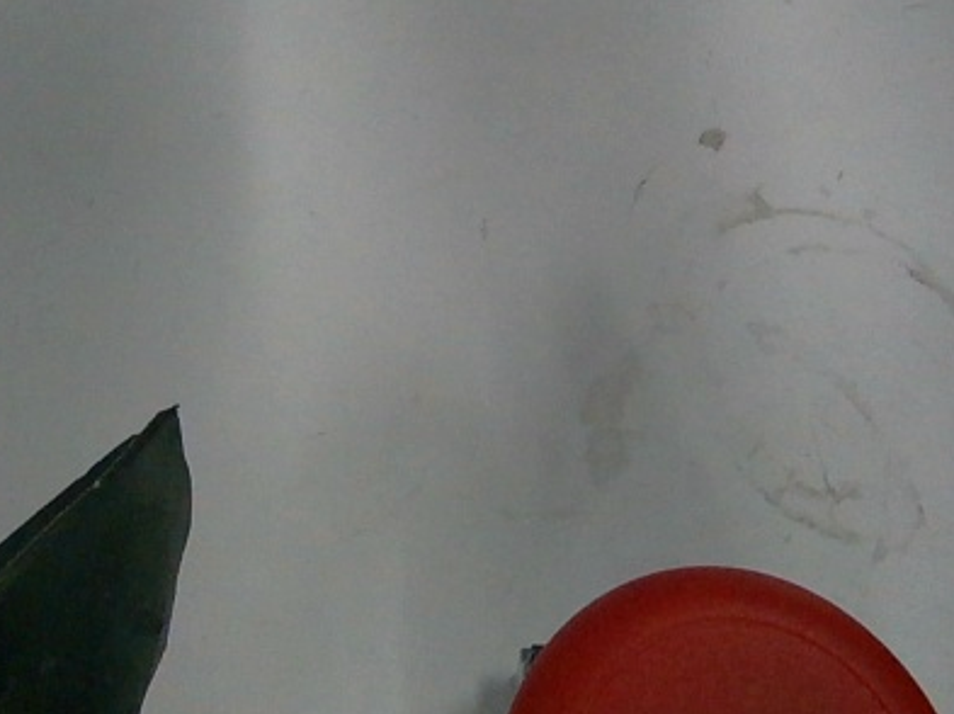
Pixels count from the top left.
### what sideways move puts the gripper in line with the round red mushroom-capped push button at x=736, y=705?
right: 1.1 centimeters

### In this picture, how far from the camera is the round red mushroom-capped push button at x=736, y=705?
[A] 12.6 centimeters
[B] 19.7 centimeters
[C] 5.1 centimeters
[D] 8.0 centimeters
[D]

### In the gripper frame, where vertically is the round red mushroom-capped push button at x=736, y=705 compared with the gripper's line of pointing?
down: 0.2 centimeters

